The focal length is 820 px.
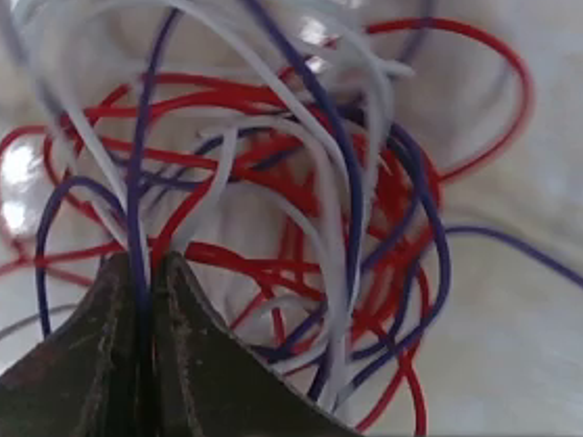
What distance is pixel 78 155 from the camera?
0.18m

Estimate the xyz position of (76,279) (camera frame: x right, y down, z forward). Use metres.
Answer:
(-0.051, 0.014, 0.191)

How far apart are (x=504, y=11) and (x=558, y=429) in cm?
8.3

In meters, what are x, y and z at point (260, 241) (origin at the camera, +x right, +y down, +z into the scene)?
(-0.007, 0.005, 0.176)

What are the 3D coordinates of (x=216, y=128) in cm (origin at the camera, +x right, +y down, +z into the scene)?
(-1.6, -1.9, 16.9)

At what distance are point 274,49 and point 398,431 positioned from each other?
85mm

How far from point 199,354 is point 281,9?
85mm

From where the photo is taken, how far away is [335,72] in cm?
16.0

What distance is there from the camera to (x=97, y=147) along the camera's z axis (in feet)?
0.57

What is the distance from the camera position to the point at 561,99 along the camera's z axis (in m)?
0.15

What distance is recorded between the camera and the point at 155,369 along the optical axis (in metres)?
0.09

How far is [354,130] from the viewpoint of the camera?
16.3 cm

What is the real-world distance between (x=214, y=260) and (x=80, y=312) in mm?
70

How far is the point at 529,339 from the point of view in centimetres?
16.9

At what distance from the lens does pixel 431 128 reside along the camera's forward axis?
6.31 inches

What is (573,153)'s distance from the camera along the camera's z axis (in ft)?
0.51

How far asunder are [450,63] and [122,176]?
7.2 cm

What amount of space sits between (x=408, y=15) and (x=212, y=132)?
45 mm
